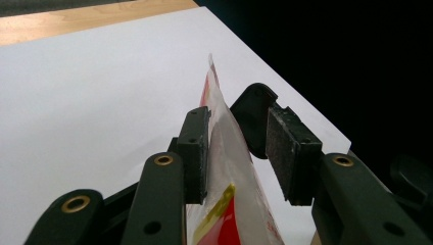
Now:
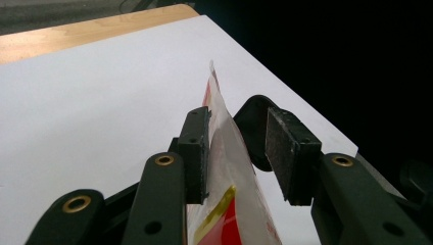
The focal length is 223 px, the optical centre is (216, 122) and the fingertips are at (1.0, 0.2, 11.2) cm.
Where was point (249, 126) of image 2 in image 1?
[248, 116]
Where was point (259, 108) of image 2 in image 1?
[258, 97]
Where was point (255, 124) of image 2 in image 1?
[255, 114]
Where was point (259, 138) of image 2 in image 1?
[259, 129]
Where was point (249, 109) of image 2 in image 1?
[248, 97]
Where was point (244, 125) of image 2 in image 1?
[243, 114]
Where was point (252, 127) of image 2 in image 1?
[252, 118]
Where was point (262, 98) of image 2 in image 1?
[262, 86]
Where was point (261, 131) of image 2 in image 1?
[261, 123]
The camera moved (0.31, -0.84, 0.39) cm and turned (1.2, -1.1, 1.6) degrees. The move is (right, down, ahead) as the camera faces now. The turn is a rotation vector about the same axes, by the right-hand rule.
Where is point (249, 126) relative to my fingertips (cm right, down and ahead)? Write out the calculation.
In image 1: (248, 116)
Lens distortion: small
Corrected for the turn = (248, 116) rotated by (-1.2, 1.1, -1.6) degrees = (252, 120)
Shift in y = 120 - 126 = -6 px, too small to triangulate
Depth ~ 24.0 cm
Right of the camera = (x - centre x) * depth / focal length = (249 - 216) * 24.0 / 223 = 3.6 cm
Down from the camera = (y - centre y) * depth / focal length = (126 - 122) * 24.0 / 223 = 0.4 cm
Offset = (right, down, depth) - fingertips = (3.6, 0.4, 24.0) - (1.0, 0.2, 11.2) = (2.6, 0.2, 12.8) cm
Between the fingers? no
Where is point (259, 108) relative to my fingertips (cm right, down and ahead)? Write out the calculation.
In image 1: (258, 97)
Lens distortion: small
Corrected for the turn = (258, 97) rotated by (-1.2, 1.1, -1.6) degrees = (262, 100)
Shift in y = 100 - 108 = -8 px, too small to triangulate
Depth ~ 22.7 cm
Right of the camera = (x - centre x) * depth / focal length = (259 - 216) * 22.7 / 223 = 4.4 cm
Down from the camera = (y - centre y) * depth / focal length = (108 - 122) * 22.7 / 223 = -1.4 cm
Offset = (right, down, depth) - fingertips = (4.4, -1.4, 22.7) - (1.0, 0.2, 11.2) = (3.4, -1.6, 11.5) cm
Between the fingers? no
